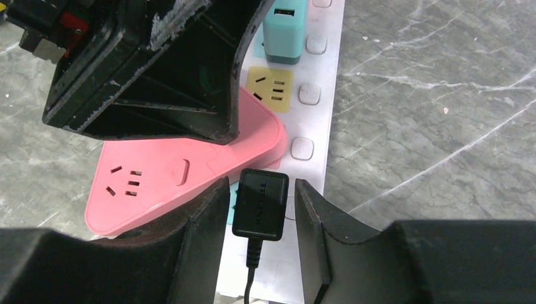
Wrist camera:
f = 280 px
Prompt: Camera-frame coordinates of the black plug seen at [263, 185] (x right, y down, z forward), in centimeters?
Response: [-0.5, 1.8, 14.2]

